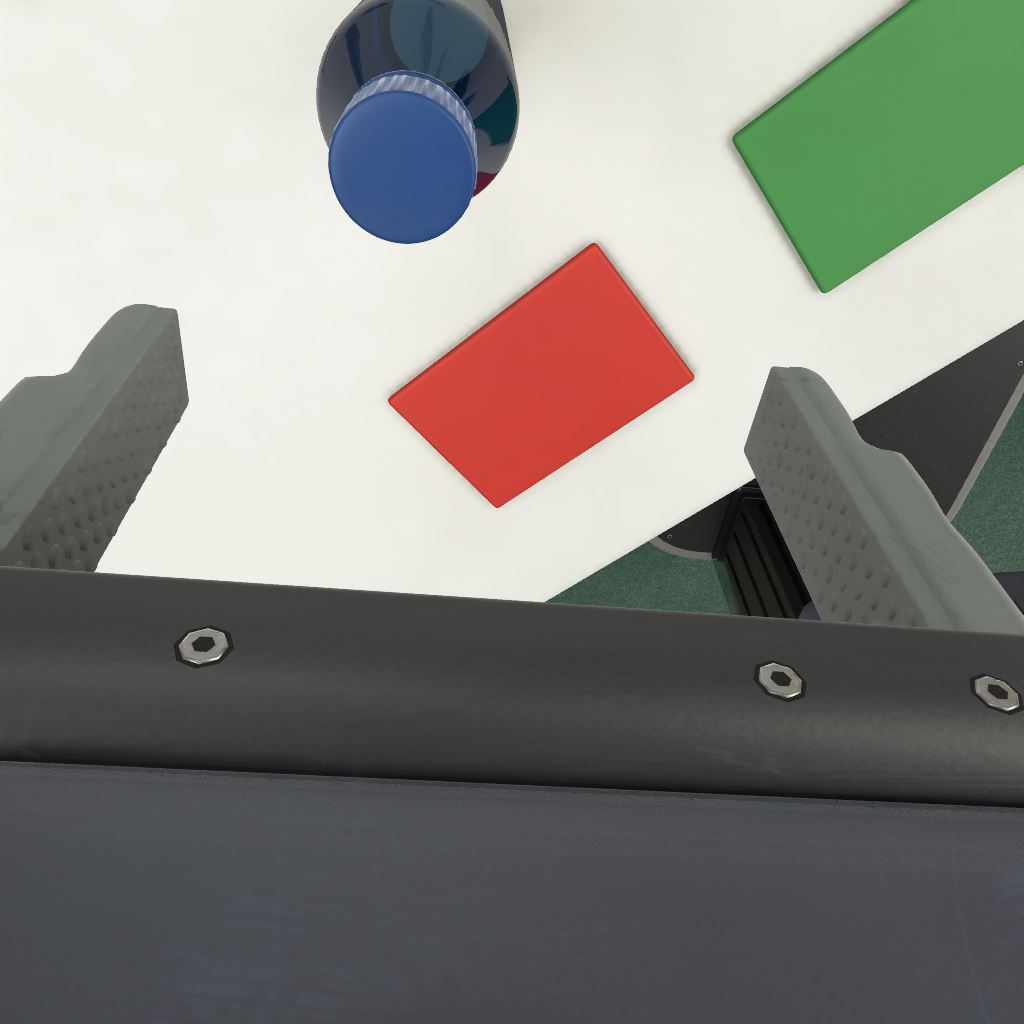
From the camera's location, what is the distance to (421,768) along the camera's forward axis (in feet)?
0.21

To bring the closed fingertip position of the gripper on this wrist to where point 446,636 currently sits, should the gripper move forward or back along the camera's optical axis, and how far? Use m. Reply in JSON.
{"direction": "back", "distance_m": 0.087}

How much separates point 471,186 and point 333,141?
28 millimetres

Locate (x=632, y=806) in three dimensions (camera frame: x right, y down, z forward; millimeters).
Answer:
(9, 22, 62)

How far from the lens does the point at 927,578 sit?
0.11 metres

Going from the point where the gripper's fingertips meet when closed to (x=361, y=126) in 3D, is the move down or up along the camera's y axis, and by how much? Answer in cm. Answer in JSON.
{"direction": "up", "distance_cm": 5.0}

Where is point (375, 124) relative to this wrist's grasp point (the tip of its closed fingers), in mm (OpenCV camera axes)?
(-20, -50, 0)

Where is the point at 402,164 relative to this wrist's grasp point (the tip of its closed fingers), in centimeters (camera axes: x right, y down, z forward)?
(-1.6, -4.5, 0.5)

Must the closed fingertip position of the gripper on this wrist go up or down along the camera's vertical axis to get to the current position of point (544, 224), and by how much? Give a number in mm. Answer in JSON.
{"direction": "up", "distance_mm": 105}

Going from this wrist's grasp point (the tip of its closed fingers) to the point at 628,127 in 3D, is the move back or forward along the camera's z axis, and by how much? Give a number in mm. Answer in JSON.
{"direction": "forward", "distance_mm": 190}

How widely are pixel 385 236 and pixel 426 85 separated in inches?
1.19

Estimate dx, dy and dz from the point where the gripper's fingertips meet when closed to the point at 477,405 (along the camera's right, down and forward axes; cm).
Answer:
(-1.1, -2.9, 26.3)

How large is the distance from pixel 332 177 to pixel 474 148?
29mm

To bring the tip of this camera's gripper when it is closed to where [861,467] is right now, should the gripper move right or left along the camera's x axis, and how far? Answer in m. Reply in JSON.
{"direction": "right", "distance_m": 0.062}

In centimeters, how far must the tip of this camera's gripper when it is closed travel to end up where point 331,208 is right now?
24.5

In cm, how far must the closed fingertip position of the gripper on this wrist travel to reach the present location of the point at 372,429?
28.4

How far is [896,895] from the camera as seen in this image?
5.8 cm

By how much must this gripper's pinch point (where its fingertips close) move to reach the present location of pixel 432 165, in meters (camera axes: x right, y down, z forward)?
(-0.010, -0.044, 0.005)

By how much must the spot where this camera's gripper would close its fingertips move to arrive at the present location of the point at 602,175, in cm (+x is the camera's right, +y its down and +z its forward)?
(4.6, -12.2, 20.2)

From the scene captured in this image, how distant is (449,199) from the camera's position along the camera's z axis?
17.1 centimetres
